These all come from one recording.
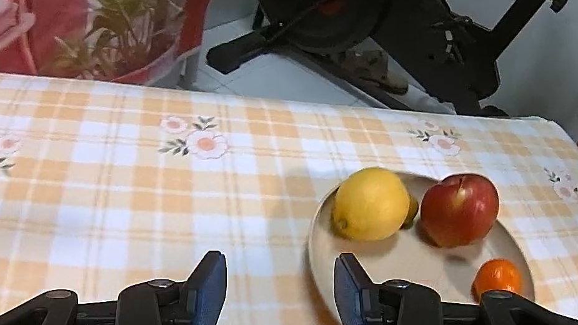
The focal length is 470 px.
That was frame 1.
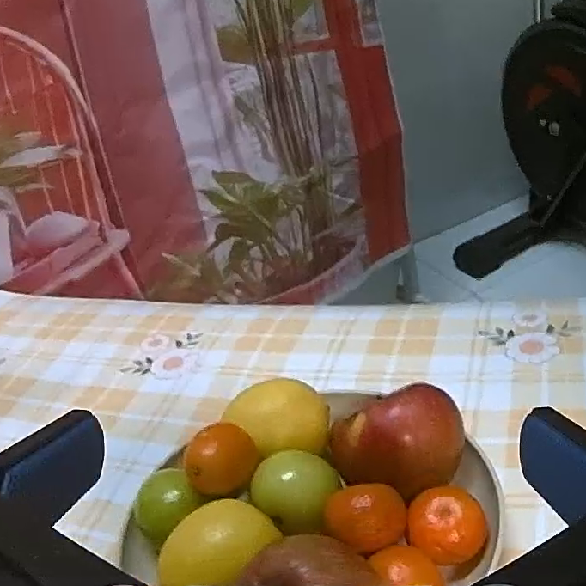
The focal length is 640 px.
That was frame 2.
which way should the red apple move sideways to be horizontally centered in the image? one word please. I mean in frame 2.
left
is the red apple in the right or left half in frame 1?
right
